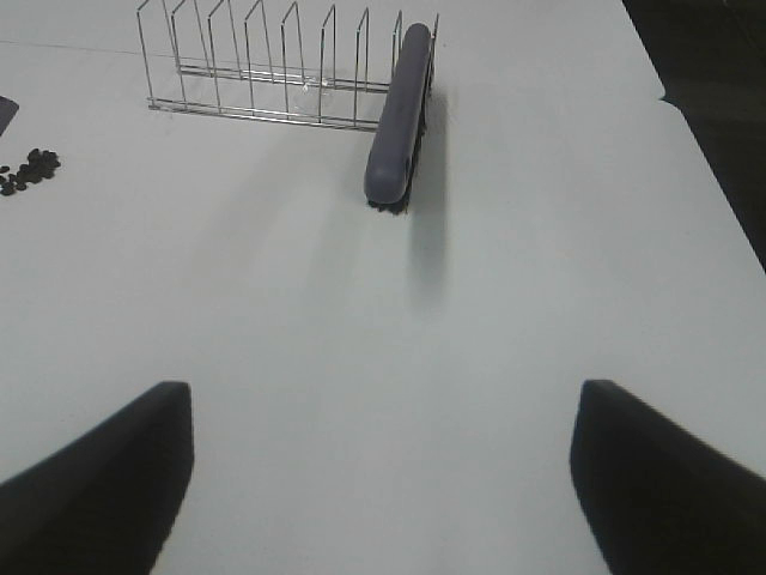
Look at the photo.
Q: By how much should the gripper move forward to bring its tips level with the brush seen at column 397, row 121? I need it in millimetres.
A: 399mm.
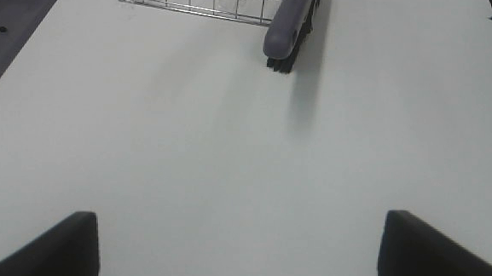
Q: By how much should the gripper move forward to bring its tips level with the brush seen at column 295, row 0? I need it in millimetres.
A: 399mm.
